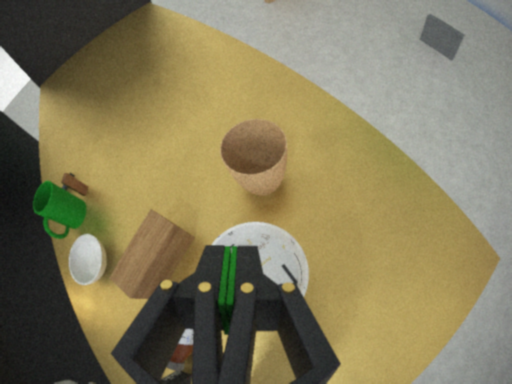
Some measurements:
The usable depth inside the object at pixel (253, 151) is 104 millimetres.
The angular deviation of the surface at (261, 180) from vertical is 2°.
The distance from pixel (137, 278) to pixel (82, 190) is 304 millimetres.
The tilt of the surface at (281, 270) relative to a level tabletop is 0°.
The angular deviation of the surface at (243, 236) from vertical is 6°.
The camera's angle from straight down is 24°.
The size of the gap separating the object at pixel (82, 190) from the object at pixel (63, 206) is 9 millimetres.
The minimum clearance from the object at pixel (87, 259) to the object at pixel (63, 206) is 41 millimetres.
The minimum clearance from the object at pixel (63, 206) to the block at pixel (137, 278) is 199 millimetres.
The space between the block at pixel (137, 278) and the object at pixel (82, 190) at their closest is 249 millimetres.
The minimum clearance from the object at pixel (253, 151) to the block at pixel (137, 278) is 106 millimetres.
